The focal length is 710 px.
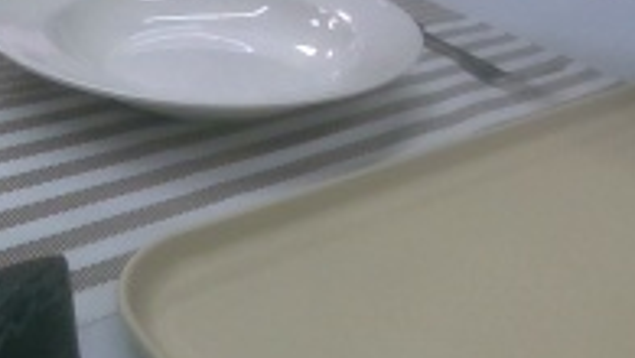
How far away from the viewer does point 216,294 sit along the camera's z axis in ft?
0.750

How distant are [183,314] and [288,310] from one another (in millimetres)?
33

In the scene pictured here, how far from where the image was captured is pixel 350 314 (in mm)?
227

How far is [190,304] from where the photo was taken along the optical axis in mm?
223

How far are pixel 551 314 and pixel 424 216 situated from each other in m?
0.065

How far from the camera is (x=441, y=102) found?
386 mm

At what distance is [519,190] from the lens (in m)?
0.307

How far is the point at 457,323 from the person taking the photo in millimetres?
228

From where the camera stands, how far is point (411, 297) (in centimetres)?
23.8

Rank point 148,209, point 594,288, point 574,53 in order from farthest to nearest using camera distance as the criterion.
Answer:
point 574,53
point 148,209
point 594,288

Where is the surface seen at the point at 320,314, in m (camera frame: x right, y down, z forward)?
(0.001, 0.044, 0.226)

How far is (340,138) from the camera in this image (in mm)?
339

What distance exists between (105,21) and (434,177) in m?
0.204

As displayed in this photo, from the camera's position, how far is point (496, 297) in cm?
24.1

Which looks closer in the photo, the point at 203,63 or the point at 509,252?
the point at 509,252

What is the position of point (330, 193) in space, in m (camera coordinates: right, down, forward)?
(0.005, 0.006, 0.275)

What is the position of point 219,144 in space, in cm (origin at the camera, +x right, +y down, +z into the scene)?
(-4.3, -1.5, 32.1)

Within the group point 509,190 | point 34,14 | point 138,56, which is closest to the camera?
point 509,190

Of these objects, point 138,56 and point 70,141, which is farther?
point 138,56

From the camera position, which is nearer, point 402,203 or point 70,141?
point 402,203

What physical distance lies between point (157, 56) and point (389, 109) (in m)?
0.126

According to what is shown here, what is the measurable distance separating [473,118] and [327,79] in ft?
0.264

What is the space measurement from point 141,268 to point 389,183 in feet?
0.373
